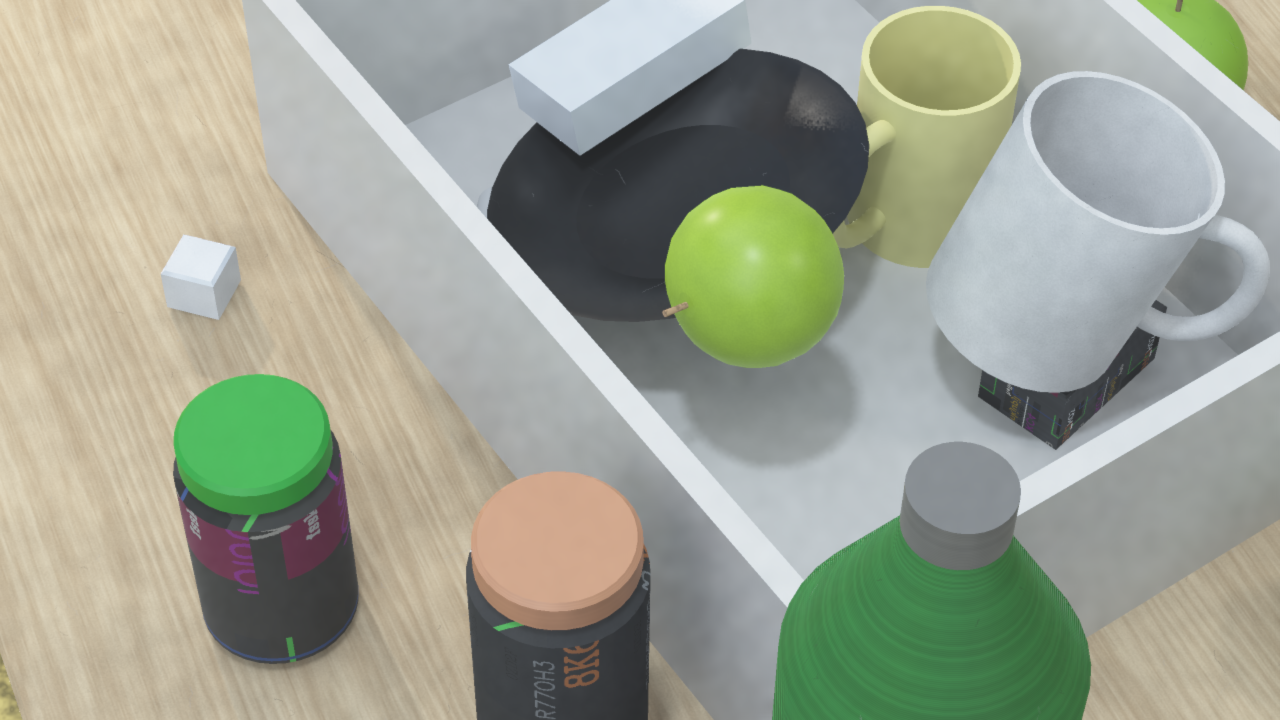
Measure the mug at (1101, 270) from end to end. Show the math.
Real span ≈ 12.2 cm
Edge pixels: (1031, 389), (1190, 120)
Apparent span = √((1190 − 1031)² + (389 − 120)²) = 312 px
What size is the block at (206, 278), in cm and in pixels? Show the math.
Real span ≈ 3.3 cm
Edge pixels: (164, 267), (237, 286)
Apparent span = √((237 − 164)² + (286 − 267)²) = 75 px
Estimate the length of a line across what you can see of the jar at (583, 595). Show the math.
Real span ≈ 6.2 cm
Edge pixels: (467, 595), (649, 595)
Apparent span = 649 − 467 = 182 px
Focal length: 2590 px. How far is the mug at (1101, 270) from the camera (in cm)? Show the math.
Distance = focal length × real span ÷ apparent span = 2590 × 12.2 ÷ 312 = 101.3 cm
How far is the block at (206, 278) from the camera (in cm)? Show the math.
Distance = focal length × real span ÷ apparent span = 2590 × 3.3 ÷ 75 = 114.0 cm
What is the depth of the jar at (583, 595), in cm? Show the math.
Distance = focal length × real span ÷ apparent span = 2590 × 6.2 ÷ 182 = 88.2 cm
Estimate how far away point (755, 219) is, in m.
0.958
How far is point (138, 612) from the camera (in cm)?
101.7
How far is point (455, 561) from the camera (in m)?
1.034
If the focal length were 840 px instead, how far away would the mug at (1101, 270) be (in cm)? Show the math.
Distance = focal length × real span ÷ apparent span = 840 × 12.2 ÷ 312 = 32.8 cm
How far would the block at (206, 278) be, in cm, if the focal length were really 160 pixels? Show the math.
Distance = focal length × real span ÷ apparent span = 160 × 3.3 ÷ 75 = 7.0 cm
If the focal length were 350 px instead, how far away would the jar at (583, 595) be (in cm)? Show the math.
Distance = focal length × real span ÷ apparent span = 350 × 6.2 ÷ 182 = 11.9 cm
